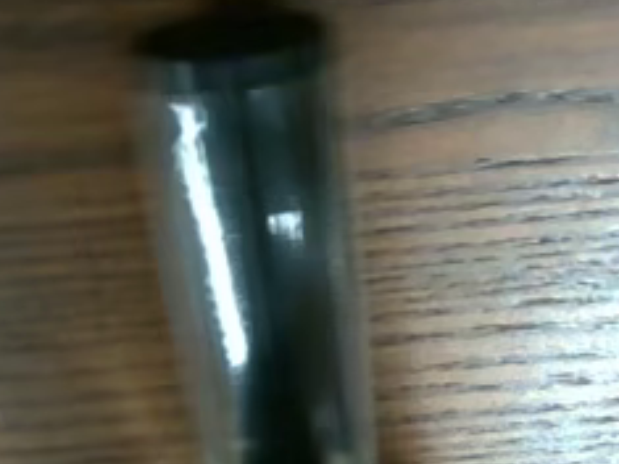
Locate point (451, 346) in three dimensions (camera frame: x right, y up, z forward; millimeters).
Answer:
(14, -11, 83)

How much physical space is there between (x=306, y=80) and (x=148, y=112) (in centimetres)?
1.3

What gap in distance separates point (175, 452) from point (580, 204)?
0.155 ft

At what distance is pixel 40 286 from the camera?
79 mm

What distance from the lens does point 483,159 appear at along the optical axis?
7.4 centimetres

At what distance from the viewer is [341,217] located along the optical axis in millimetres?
73

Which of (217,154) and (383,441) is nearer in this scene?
(217,154)

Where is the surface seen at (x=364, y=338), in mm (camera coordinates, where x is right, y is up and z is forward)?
(5, -10, 79)

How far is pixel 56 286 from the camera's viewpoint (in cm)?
7.9

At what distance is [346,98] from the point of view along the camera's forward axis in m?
0.072

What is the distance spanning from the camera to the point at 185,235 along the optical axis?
0.070 metres

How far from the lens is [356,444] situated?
0.077 m

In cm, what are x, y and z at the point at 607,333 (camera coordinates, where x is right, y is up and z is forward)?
(2.9, -1.0, 8.2)

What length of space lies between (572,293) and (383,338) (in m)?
0.018

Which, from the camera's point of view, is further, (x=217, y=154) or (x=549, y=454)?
(x=549, y=454)

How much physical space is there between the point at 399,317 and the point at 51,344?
0.033 metres

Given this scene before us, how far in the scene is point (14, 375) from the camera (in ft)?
0.272

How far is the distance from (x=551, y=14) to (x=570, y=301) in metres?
0.027

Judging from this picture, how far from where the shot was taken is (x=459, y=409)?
0.086m

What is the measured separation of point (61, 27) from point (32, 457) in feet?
0.146
